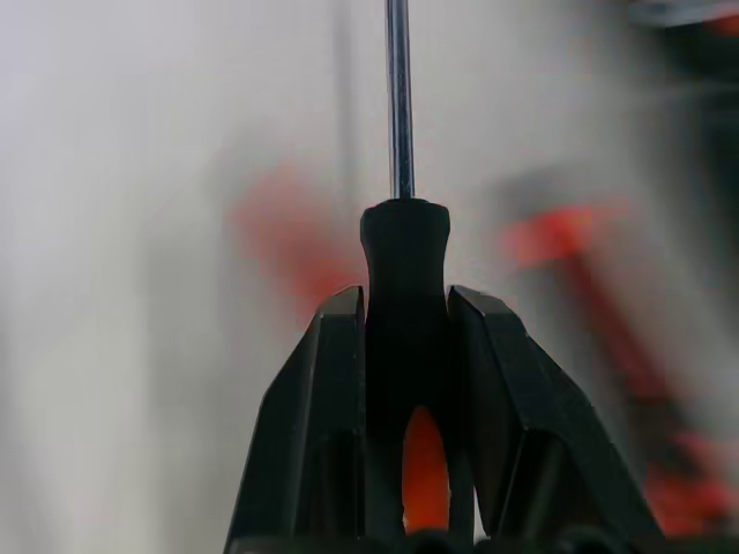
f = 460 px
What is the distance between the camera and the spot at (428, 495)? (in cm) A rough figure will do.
8cm.

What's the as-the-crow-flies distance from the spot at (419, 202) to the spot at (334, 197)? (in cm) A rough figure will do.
4cm.

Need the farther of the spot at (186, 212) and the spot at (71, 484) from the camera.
The spot at (186, 212).

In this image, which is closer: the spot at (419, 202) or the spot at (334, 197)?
The spot at (419, 202).

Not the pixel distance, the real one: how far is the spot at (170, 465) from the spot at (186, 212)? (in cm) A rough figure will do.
7cm.

